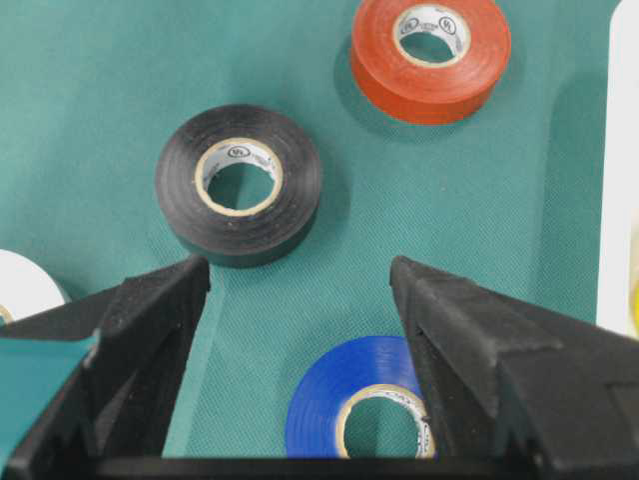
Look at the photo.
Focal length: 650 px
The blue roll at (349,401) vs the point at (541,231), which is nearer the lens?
The blue roll at (349,401).
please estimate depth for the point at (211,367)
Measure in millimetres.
261 millimetres.
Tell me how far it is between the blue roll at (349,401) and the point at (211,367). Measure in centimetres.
5.9 centimetres.
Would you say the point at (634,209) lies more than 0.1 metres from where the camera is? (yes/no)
Yes.
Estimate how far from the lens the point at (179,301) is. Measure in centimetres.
13.0 centimetres.
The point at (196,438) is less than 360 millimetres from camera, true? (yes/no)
Yes.
